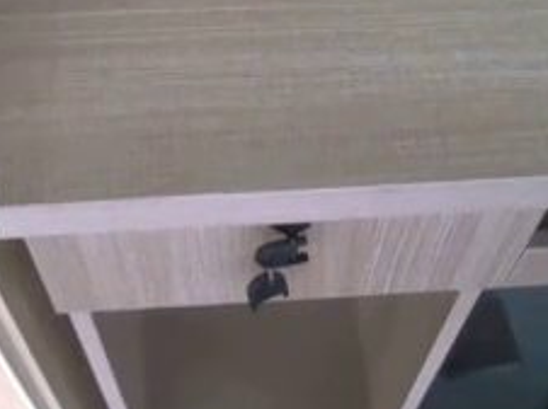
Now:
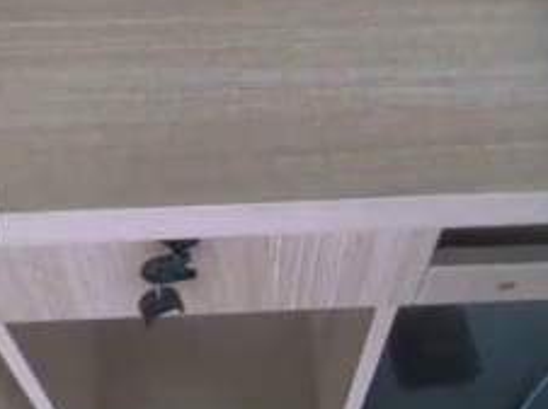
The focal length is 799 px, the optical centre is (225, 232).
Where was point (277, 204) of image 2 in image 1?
[399, 186]
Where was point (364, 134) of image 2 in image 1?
[478, 117]
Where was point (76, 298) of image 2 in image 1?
[174, 284]
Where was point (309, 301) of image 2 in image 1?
[402, 285]
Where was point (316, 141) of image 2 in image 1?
[431, 124]
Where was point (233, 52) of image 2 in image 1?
[339, 37]
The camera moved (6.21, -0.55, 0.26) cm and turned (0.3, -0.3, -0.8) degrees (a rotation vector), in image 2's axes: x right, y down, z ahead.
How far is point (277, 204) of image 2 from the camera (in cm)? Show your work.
Match in image 1: (399, 186)
Lens distortion: small
With the camera's turn undone = (399, 186) rotated by (-0.3, 0.3, 0.8) degrees = (404, 193)
Parallax in x = 404 − 277 = 127 px
Pixels from centre = 404 − 225 = 179 px
Depth = (focal length × move right − pixels from centre × move ahead) / parallax = (799 × 6.21 − 179 × 0.26) / 127 = (4961.79 − 46.54) / 127 = 4915.25 / 127 = 38.7 cm
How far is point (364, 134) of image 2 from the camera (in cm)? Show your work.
Match in image 1: (478, 117)
Lens distortion: small
With the camera's turn undone = (478, 117) rotated by (-0.3, 0.3, 0.8) degrees = (484, 125)
Parallax in x = 484 − 364 = 120 px
Pixels from centre = 484 − 225 = 259 px
Depth = (focal length × move right − pixels from centre × move ahead) / parallax = (799 × 6.21 − 259 × 0.26) / 120 = (4961.79 − 67.34) / 120 = 4894.45 / 120 = 40.8 cm
